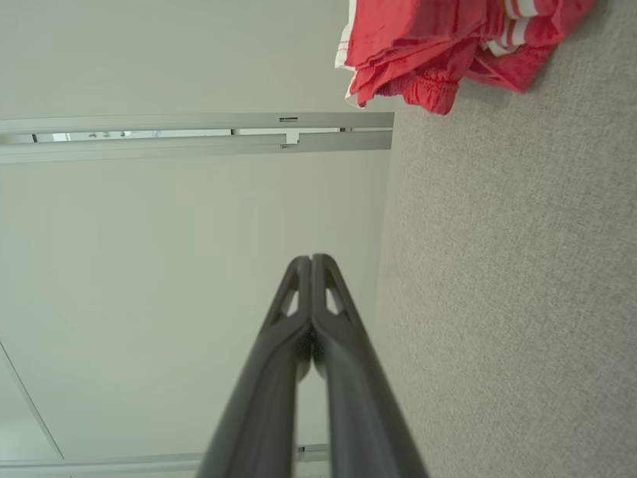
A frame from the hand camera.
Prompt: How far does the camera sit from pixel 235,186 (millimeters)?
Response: 780 mm

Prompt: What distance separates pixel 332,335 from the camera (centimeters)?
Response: 7.5 cm

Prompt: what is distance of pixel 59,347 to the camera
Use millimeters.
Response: 903 mm

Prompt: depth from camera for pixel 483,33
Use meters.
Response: 0.175 m

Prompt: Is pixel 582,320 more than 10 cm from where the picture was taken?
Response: yes

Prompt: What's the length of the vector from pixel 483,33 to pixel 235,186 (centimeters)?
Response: 65.3 cm

